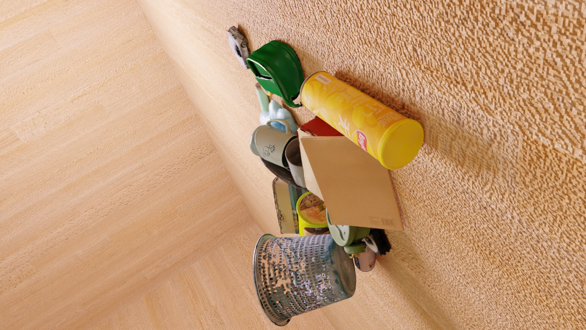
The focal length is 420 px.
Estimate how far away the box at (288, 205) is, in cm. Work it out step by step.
Edge pixels: (289, 185), (281, 233)
True size across the view ~ 13.6 cm
Size in pixels = sqrt((289 - 281)**2 + (233 - 185)**2) = 49 px
Depth = focal length * true size / size in pixels = 420 * 13.6 / 49 = 116.6 cm
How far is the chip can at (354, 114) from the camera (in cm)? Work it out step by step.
Edge pixels: (300, 86), (418, 151)
True size across the view ~ 19.7 cm
Size in pixels = sqrt((418 - 300)**2 + (151 - 86)**2) = 135 px
Depth = focal length * true size / size in pixels = 420 * 19.7 / 135 = 61.3 cm
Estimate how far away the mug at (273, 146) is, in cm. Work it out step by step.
Edge pixels: (282, 119), (271, 162)
True size across the view ~ 11.0 cm
Size in pixels = sqrt((282 - 271)**2 + (162 - 119)**2) = 44 px
Depth = focal length * true size / size in pixels = 420 * 11.0 / 44 = 105.0 cm
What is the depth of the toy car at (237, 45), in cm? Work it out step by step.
Edge pixels: (232, 26), (248, 69)
True size across the view ~ 11.3 cm
Size in pixels = sqrt((248 - 232)**2 + (69 - 26)**2) = 46 px
Depth = focal length * true size / size in pixels = 420 * 11.3 / 46 = 103.2 cm
